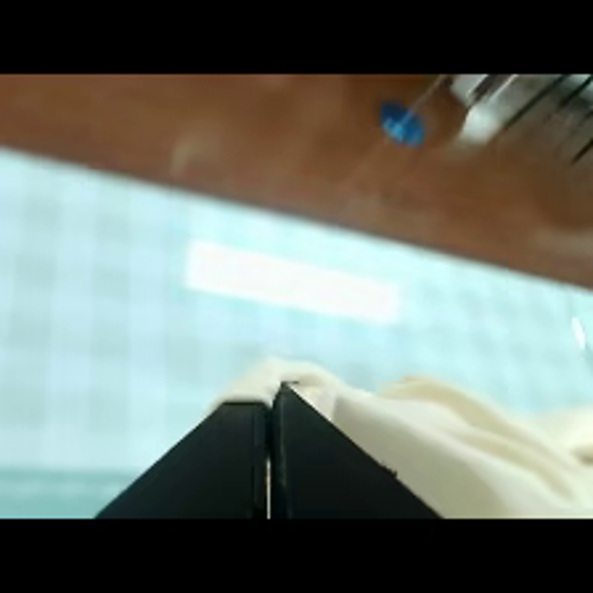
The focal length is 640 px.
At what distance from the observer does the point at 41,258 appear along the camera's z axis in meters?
0.661

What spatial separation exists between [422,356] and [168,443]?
0.381 metres

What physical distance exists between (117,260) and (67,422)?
20.0 cm

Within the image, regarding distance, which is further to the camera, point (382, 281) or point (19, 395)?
point (382, 281)

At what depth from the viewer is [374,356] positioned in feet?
2.630

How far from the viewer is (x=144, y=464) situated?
58.9 cm

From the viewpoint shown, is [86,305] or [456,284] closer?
[86,305]

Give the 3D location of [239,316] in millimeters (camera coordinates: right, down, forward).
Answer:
(-43, 11, 737)

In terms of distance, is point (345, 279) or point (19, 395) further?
point (345, 279)

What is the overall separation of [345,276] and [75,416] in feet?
1.362

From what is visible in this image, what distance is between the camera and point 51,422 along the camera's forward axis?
572mm

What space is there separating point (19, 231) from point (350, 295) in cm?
41.2

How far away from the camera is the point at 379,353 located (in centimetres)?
80.7

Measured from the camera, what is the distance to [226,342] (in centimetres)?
70.7

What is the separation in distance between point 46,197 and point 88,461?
30.8cm

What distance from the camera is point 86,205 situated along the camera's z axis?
0.724 m

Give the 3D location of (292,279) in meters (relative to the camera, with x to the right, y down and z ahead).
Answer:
(0.020, -0.035, 0.810)

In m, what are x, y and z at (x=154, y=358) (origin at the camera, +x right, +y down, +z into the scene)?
(-0.125, 0.054, 0.656)

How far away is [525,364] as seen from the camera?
93.2 centimetres

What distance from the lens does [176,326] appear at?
689mm

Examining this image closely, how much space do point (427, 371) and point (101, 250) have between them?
0.436m
